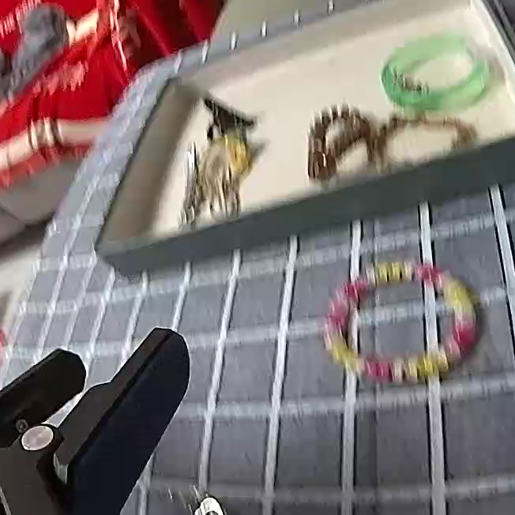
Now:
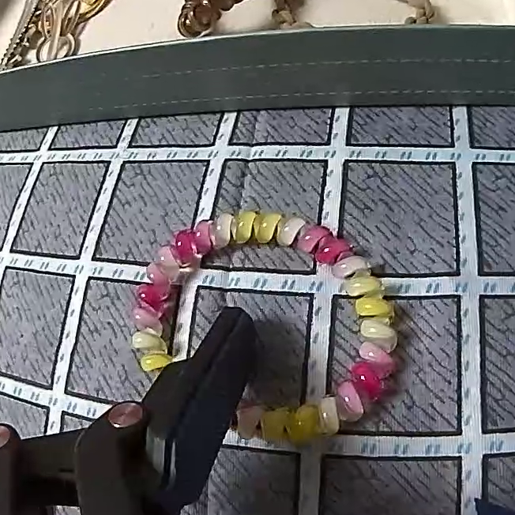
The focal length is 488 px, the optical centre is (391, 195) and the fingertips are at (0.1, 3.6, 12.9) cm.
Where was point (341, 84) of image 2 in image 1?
[421, 191]
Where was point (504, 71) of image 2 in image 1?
[512, 161]
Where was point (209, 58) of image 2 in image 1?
[340, 199]
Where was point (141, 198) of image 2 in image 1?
[312, 284]
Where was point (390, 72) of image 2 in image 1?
[449, 179]
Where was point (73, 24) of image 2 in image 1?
[230, 186]
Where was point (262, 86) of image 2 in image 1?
[374, 204]
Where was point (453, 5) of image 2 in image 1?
[481, 122]
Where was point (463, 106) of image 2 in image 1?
[496, 186]
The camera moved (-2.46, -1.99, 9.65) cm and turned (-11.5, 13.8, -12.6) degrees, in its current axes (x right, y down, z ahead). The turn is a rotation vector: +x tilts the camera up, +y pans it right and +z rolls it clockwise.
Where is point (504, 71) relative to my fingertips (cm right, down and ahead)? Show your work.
Same point in image 1: (512, 161)
Lens distortion: small
Corrected for the turn = (512, 161) rotated by (11.5, -13.8, 12.6) degrees = (410, 78)
Disparity in x = 410 - 504 = -94 px
Pixels from centre = 410 - 391 = 19 px
Depth = (focal length * move right - pixels from centre * move ahead) / disparity = (488 * (-2.46) - 19 * 9.65) / (-94) = (-1200.48 - 183.35) / (-94) = -1383.83 / (-94) = 14.7 cm
Right of the camera: about 3.6 cm
Down from the camera: about -3.9 cm
From the fingertips = (right, down, depth) - fingertips = (3.6, -3.9, 14.7) - (0.1, 3.6, 12.9) = (3.5, -7.5, 1.8) cm
Between the fingers? no
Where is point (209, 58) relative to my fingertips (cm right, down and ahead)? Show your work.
Same point in image 1: (340, 199)
Lens distortion: too large to triangulate
Depth by eye: about 13.5 cm
Right of the camera: about -5.4 cm
Down from the camera: about -4.1 cm
From the fingertips = (right, down, depth) - fingertips = (-5.4, -4.1, 13.5) - (0.1, 3.6, 12.9) = (-5.5, -7.7, 0.6) cm
Between the fingers? no
